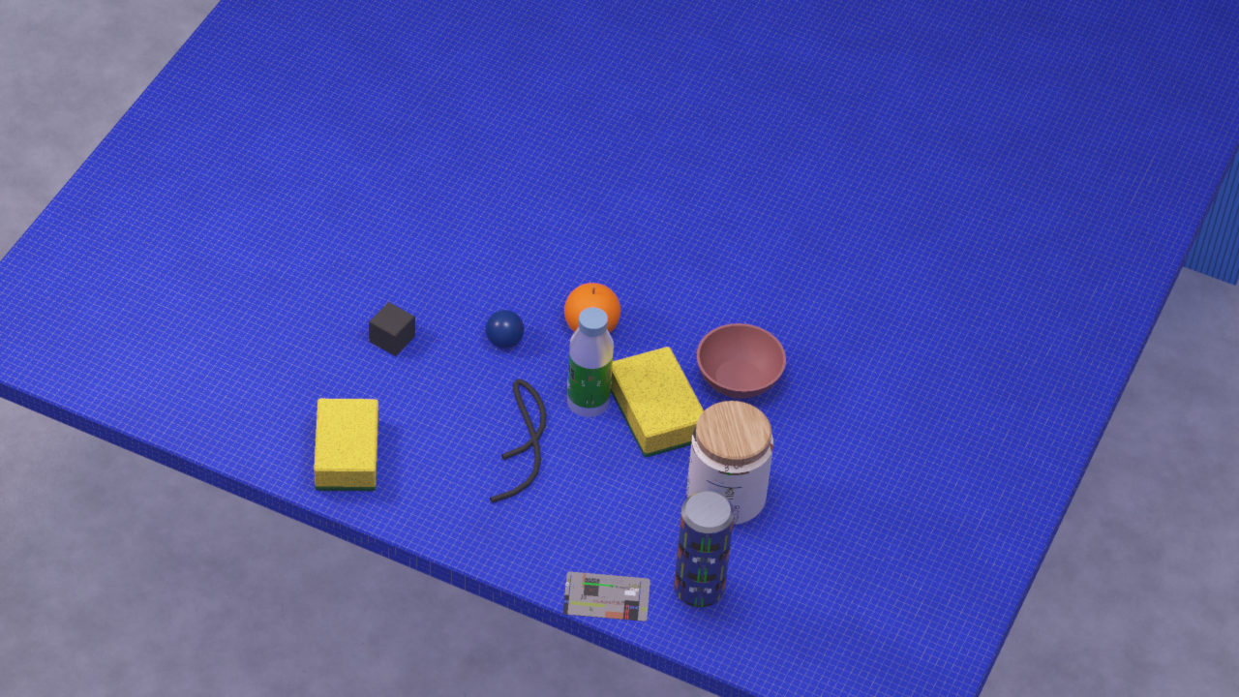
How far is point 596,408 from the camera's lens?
10.481 feet

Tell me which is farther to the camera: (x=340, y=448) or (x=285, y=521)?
(x=285, y=521)

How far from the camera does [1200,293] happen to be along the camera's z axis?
165.92 inches

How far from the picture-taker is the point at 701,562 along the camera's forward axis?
298.3 centimetres

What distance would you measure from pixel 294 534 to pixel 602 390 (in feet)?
2.686

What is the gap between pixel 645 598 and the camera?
3049 mm

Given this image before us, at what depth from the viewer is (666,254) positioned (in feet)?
11.040

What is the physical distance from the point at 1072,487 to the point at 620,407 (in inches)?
19.33

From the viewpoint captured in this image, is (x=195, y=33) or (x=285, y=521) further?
(x=285, y=521)

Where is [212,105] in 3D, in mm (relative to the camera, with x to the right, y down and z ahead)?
(-477, -286, 3486)

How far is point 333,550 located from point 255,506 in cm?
12.6

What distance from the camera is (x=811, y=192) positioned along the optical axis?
343.9 centimetres

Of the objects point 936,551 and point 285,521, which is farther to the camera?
point 285,521

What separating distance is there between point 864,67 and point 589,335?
0.655 meters

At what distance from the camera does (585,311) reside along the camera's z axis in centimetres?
312.2

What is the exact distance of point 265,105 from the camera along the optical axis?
11.451 ft

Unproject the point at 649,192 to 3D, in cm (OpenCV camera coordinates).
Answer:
(3.5, -18.0, 342.7)
